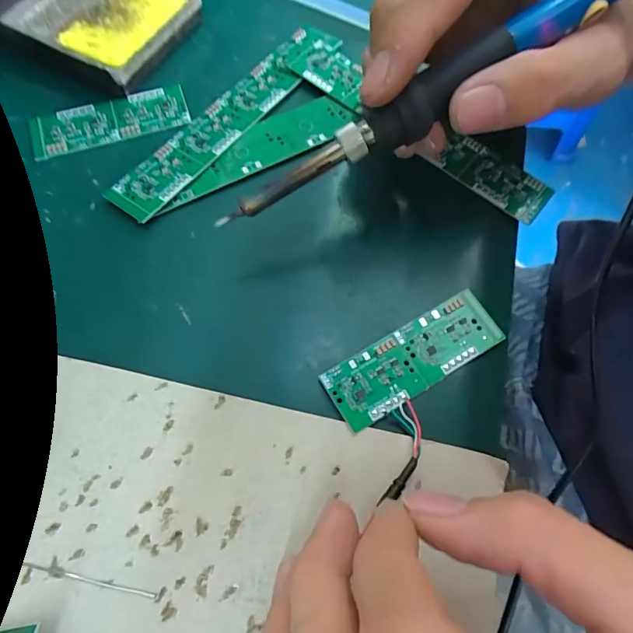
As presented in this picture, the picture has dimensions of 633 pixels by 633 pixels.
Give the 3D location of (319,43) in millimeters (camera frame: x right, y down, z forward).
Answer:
(1, -140, 233)

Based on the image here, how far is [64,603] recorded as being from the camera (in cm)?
14.4

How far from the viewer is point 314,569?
0.109 meters

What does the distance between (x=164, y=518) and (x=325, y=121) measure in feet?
0.605

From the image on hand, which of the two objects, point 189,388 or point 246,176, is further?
point 246,176

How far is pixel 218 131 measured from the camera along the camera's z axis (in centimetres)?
21.5

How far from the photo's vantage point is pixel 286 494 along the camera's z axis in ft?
0.523

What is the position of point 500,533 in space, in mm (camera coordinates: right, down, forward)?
(43, 51, 106)

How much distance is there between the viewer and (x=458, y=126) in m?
0.156

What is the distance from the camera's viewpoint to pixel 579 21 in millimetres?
157

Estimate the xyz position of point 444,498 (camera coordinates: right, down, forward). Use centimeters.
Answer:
(3.4, 4.9, 12.2)

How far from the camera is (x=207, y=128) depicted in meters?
0.215

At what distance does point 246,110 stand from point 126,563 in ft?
0.646

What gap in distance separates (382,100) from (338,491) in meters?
0.133

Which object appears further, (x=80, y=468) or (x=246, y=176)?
(x=246, y=176)

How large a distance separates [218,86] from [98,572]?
21.7cm

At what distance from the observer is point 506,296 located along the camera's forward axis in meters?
0.196

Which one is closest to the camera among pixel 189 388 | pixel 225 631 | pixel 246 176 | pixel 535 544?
pixel 535 544

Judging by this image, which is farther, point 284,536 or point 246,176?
point 246,176

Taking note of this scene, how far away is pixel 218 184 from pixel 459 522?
0.165 m

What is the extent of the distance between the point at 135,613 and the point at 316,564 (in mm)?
75

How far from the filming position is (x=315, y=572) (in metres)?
0.109

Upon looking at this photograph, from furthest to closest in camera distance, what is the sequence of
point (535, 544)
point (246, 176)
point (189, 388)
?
1. point (246, 176)
2. point (189, 388)
3. point (535, 544)
